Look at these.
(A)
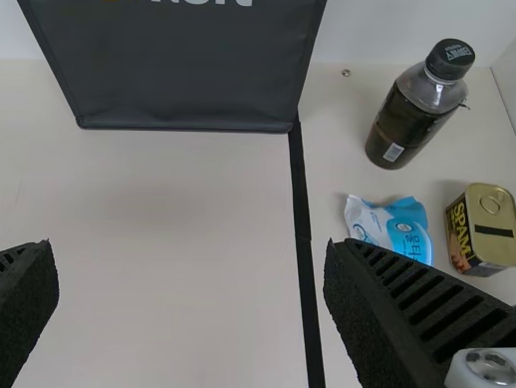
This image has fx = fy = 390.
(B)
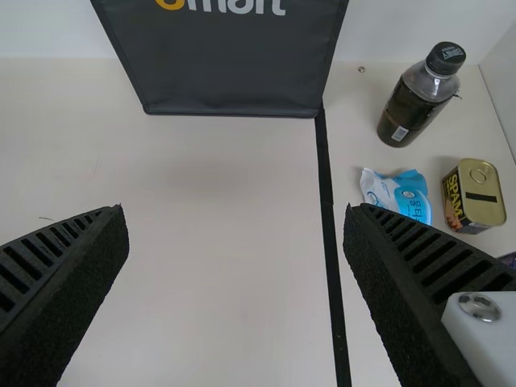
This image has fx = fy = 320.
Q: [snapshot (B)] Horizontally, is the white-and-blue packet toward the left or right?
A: right
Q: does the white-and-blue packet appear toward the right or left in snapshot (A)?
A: right
